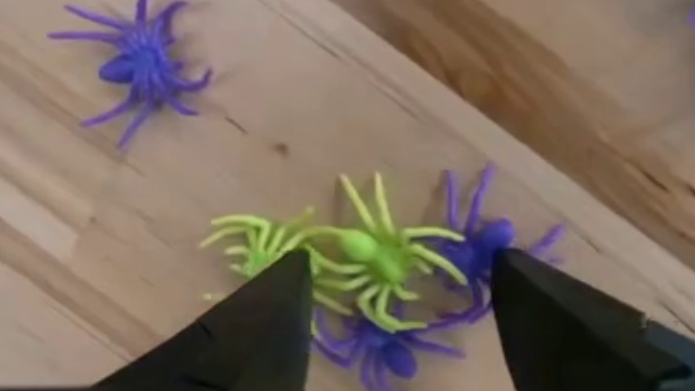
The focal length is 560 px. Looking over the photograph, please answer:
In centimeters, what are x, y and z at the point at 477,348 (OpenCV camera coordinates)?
(2.8, 3.3, 12.0)

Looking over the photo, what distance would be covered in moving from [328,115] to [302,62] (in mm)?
12

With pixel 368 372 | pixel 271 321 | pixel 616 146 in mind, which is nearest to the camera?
pixel 271 321

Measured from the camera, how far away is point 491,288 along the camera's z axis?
0.11 metres

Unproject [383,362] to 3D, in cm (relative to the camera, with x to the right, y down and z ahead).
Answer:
(0.8, 3.7, 12.6)

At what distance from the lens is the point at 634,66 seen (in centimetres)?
9.8

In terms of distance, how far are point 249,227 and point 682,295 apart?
89 millimetres

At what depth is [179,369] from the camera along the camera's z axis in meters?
0.06

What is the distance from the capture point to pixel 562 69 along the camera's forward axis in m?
0.10

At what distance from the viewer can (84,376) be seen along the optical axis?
0.14 meters

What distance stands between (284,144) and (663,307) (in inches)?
3.28

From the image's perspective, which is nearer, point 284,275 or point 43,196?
point 284,275

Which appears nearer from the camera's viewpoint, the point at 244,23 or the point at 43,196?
the point at 244,23

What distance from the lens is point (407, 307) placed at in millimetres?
121

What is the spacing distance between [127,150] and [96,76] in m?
0.02

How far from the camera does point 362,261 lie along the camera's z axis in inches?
4.67

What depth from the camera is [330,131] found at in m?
0.11

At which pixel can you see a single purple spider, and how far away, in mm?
(139, 57), 116 mm
